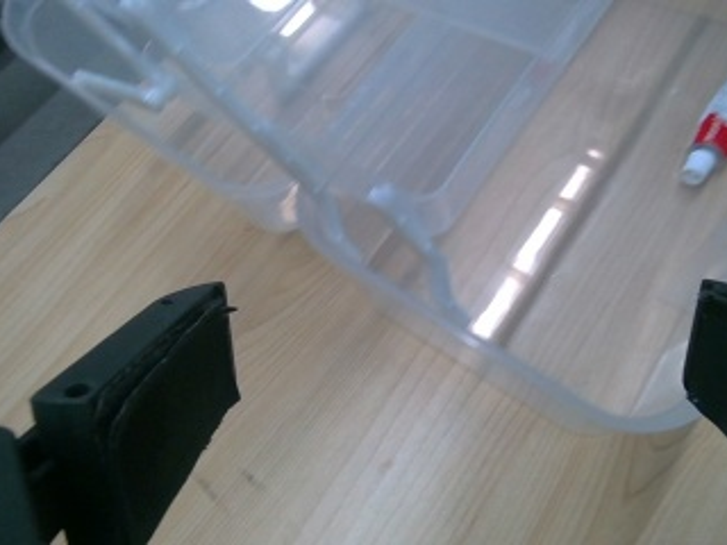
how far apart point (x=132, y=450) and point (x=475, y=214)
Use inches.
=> approximately 10.9 inches
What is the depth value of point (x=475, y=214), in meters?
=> approximately 0.316 meters
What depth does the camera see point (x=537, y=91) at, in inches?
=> approximately 13.5 inches
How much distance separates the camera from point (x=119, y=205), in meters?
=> approximately 0.389 meters
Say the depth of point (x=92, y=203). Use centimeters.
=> approximately 39.6 centimeters
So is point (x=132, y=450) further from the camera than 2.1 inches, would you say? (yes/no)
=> yes
